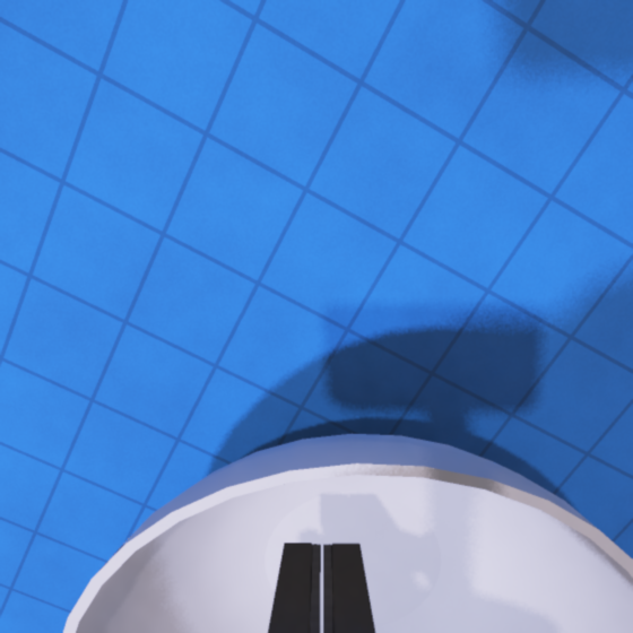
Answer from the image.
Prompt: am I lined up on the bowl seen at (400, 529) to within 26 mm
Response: No.

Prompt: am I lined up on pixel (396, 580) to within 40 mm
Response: No.

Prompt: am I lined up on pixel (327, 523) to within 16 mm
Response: No.

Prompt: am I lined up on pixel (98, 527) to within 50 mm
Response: No.

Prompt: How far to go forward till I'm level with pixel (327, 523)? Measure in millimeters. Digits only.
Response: 46

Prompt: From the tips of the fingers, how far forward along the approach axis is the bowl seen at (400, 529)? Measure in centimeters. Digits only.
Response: 4.6

